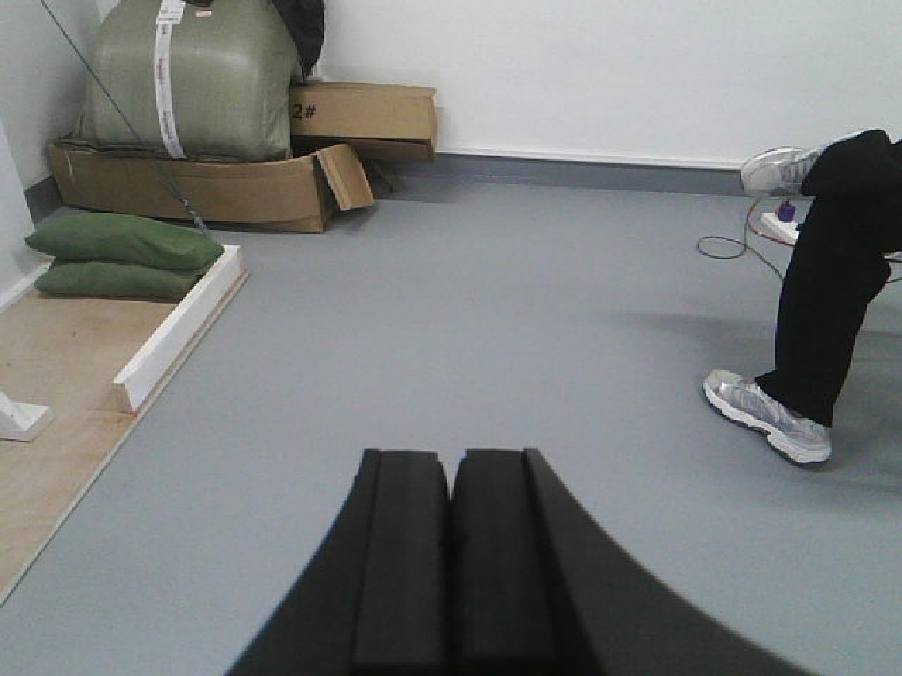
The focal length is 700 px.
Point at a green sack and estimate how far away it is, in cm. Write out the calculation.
Location: (123, 238)
Endpoints: (123, 261), (127, 216)
Size in the image = √((127 - 123)² + (261 - 216)²) = 45 px
True size ≈ 12.4 cm
Distance = focal length · true size / size in the image = 700 · 12.4 / 45 = 192.9 cm
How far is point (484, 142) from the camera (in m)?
2.703
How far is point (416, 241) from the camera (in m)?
2.308
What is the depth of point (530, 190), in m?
2.714
